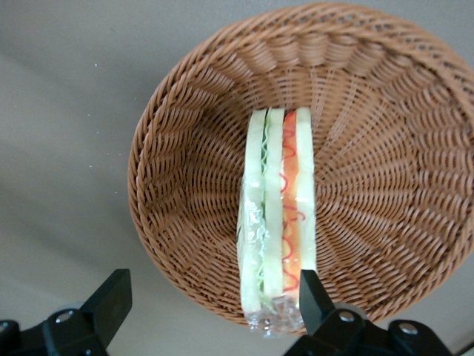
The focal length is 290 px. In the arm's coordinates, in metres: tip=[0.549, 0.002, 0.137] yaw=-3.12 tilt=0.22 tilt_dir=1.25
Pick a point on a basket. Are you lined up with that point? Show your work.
Basket: at (387, 93)
Going straight down, the gripper lands at: (235, 189)
Error right in the image ≈ 0.127 m
Error up in the image ≈ 0.090 m
Image right, in the arm's axes = (cos(yaw), sin(yaw)) = (cos(-3.12), sin(-3.12)) = (-1.000, -0.022)
Image up, in the arm's axes = (-sin(yaw), cos(yaw)) = (0.022, -1.000)
Move = error right · image right + error up · image up = 0.127 · (-1.000, -0.022) + 0.090 · (0.022, -1.000) = (-0.125, -0.093) m
Goal = tip + move = (0.549, 0.002) + (-0.125, -0.093) = (0.424, -0.091) m
Length of the move = √((-0.125)² + (-0.093)²) = 0.156 m
Lined up (within 0.02 m)? 0.156 ≥ 0.02, so no
